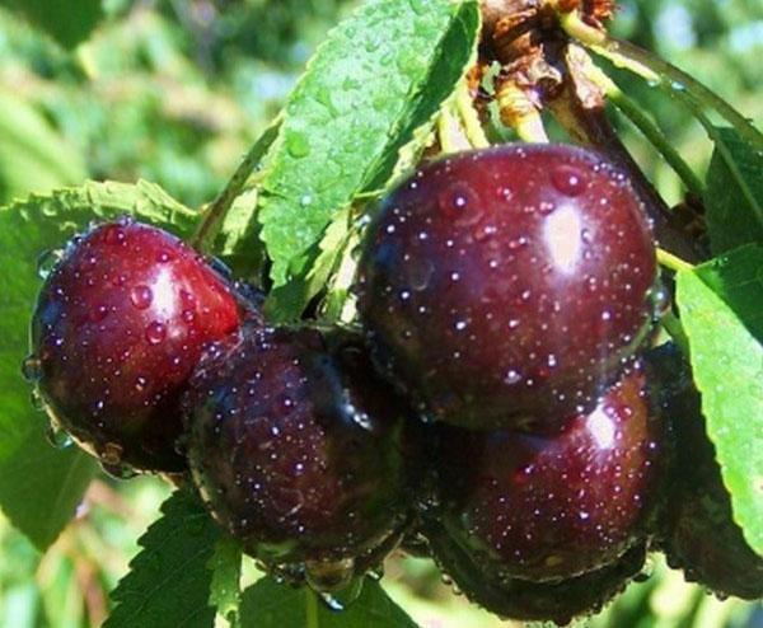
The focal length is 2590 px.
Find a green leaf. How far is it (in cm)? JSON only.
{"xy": [728, 382], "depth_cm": 21.0}
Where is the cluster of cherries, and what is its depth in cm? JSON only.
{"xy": [413, 394], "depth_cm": 20.3}
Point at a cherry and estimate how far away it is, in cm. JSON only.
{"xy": [508, 282], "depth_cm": 19.9}
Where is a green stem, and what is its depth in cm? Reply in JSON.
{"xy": [233, 191], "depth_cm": 23.6}
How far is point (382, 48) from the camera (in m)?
0.227
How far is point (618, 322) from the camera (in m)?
0.202
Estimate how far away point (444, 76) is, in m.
0.220
